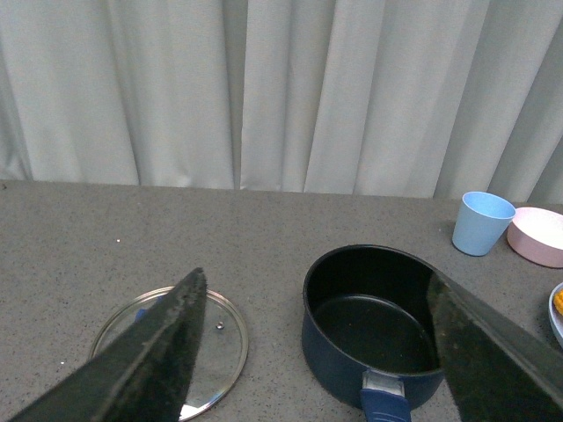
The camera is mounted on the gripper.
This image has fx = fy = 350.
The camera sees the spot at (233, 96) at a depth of 23.8 inches.
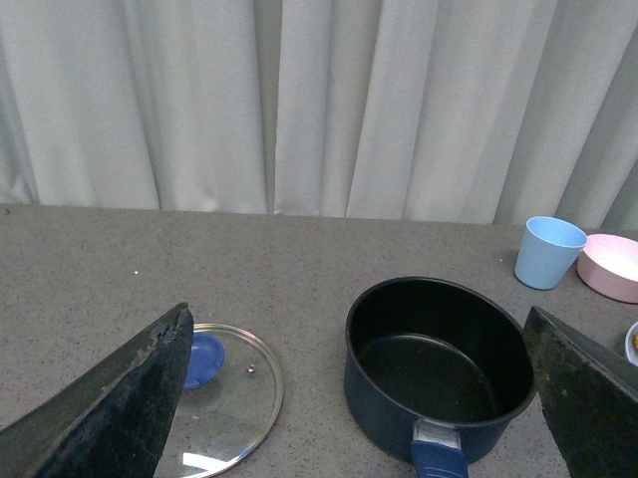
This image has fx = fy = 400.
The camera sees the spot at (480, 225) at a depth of 28.1 inches.
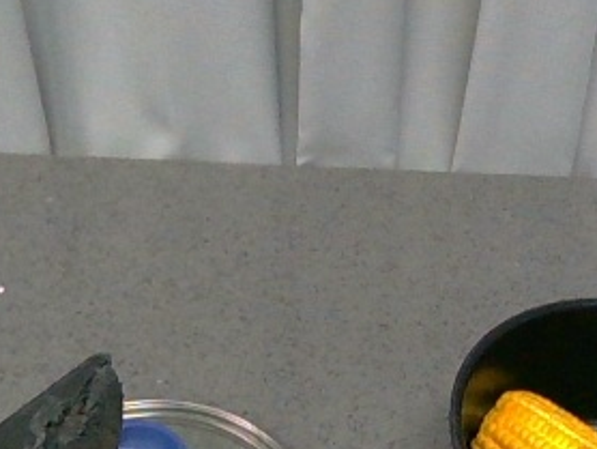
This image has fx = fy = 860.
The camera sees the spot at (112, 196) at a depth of 25.7 inches.
